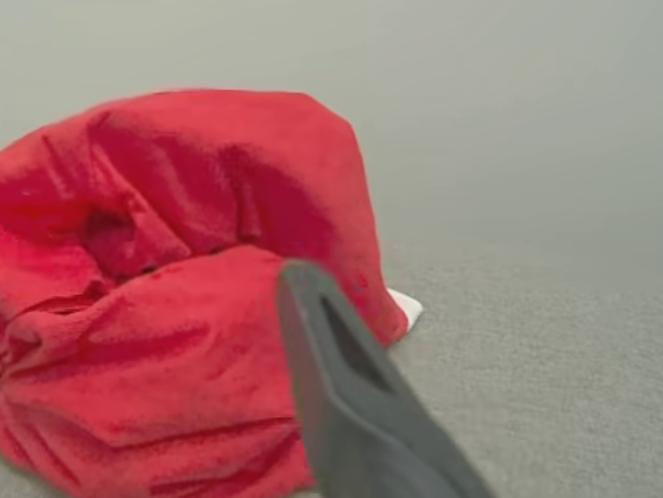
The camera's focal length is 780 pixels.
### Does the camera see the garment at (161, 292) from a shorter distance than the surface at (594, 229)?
yep

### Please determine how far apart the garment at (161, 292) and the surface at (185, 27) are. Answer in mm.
approx. 555 millimetres

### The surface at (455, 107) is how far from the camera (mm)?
approx. 742 millimetres

